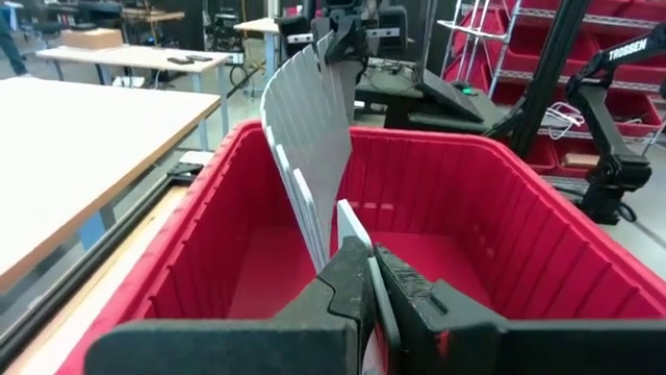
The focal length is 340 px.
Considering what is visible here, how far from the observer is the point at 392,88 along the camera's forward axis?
1156mm

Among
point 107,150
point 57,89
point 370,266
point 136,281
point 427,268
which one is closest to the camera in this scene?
point 370,266

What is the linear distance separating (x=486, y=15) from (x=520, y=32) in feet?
1.27

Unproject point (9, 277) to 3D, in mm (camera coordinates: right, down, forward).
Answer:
(-437, 116, 448)

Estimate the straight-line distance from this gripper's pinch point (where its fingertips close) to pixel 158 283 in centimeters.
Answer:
20.6

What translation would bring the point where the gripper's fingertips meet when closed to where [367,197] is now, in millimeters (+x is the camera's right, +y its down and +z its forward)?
(43, -8, 454)

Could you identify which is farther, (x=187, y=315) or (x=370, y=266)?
(x=187, y=315)

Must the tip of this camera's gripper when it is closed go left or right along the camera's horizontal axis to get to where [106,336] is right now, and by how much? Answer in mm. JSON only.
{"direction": "left", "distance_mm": 36}

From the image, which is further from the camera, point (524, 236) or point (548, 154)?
point (548, 154)

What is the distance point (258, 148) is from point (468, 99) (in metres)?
1.07

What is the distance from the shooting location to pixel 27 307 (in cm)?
44.5

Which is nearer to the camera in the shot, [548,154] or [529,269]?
[529,269]

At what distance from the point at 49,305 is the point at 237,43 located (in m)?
5.23

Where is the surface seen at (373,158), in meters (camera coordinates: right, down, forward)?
(0.059, -0.050, 0.533)

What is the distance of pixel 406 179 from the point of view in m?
0.55

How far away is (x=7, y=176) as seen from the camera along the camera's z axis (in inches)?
25.28

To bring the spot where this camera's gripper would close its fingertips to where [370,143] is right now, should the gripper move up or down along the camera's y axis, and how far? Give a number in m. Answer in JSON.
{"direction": "up", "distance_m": 0.092}

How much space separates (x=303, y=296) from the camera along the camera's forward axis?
67 millimetres

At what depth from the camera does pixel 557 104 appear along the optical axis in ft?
6.75

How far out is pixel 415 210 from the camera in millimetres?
573

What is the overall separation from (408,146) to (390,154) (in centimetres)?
3.0

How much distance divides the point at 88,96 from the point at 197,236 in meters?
1.07

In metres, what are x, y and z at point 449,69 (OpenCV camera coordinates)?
(0.969, -1.040, 2.873)

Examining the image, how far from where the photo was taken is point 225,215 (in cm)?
40.5

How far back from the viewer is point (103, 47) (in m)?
2.41

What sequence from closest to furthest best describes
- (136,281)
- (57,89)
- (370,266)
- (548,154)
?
(370,266)
(136,281)
(57,89)
(548,154)

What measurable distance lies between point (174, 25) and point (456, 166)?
177.01 inches
